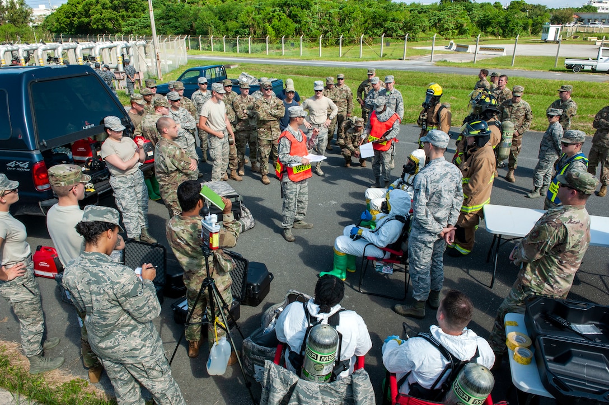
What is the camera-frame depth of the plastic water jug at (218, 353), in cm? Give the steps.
Edge pixels: (225, 336), (213, 375)
True size across the view ≈ 37.1 cm
Size in the image = √((225 − 213)² + (375 − 336)²) = 41 px
Focal length ≈ 380 px
Distance from the camera = focal length × true size ÷ size in the image = 380 × 37.1 ÷ 41 = 343.9 cm
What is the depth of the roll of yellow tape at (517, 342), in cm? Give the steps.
Edge pixels: (505, 341), (531, 341)
True size across the view ≈ 21.8 cm
Size in the image = 531 − 505 = 26 px
Distance from the camera = focal length × true size ÷ size in the image = 380 × 21.8 ÷ 26 = 318.6 cm
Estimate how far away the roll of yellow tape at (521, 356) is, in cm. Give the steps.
Edge pixels: (512, 356), (533, 355)
True size across the view ≈ 16.6 cm
Size in the image = √((533 − 512)² + (356 − 355)²) = 21 px
Distance from the camera = focal length × true size ÷ size in the image = 380 × 16.6 ÷ 21 = 300.4 cm
